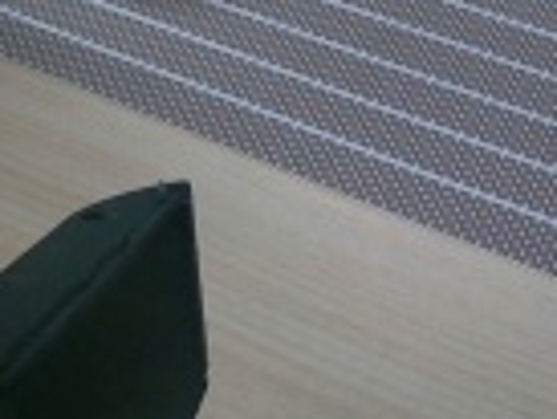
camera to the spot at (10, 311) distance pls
About 7.5 cm

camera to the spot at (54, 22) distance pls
About 24.8 cm

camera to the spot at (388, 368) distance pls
About 18.3 cm

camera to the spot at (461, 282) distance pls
About 18.9 cm

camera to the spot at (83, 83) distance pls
About 23.6 cm

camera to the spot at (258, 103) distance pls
About 22.3 cm

